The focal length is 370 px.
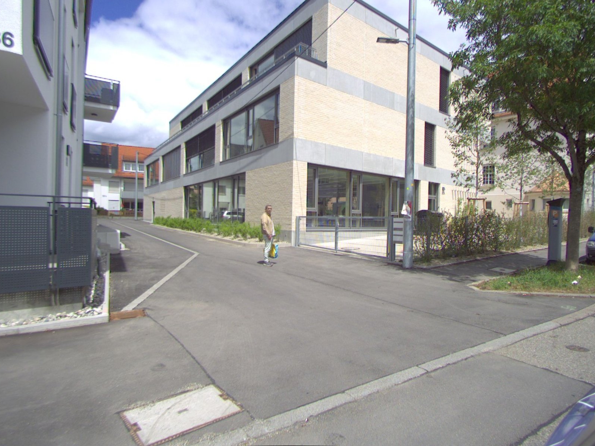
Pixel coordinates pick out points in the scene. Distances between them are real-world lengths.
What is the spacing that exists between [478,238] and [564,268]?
11.0ft

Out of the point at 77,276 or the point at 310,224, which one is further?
the point at 310,224

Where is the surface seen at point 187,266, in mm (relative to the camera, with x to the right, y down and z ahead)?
(-2993, 1142, 10032)

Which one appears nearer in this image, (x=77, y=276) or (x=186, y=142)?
(x=77, y=276)

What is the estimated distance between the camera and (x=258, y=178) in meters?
18.7

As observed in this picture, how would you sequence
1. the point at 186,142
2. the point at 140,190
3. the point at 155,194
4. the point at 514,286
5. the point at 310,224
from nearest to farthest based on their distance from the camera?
the point at 514,286
the point at 310,224
the point at 186,142
the point at 155,194
the point at 140,190

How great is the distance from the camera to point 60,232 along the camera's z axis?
4.70 m

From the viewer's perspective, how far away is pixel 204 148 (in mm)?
26288

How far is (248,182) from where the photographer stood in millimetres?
19702

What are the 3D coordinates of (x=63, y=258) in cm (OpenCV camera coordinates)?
(-310, 45, 487)

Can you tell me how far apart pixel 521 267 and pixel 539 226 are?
751 centimetres

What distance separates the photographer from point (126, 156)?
2214 inches

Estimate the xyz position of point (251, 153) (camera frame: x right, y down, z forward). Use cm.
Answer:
(-243, -353, 1942)

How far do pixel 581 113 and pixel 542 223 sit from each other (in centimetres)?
958

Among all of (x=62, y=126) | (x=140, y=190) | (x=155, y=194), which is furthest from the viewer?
(x=140, y=190)

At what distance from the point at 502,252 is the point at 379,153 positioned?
8.40 meters

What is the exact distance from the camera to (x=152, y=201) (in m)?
41.5

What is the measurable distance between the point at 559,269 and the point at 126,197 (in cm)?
5449

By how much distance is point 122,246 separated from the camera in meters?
14.4

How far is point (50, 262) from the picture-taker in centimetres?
463

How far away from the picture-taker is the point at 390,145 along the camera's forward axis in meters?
20.2

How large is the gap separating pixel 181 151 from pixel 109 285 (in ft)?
85.4

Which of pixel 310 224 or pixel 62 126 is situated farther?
pixel 310 224
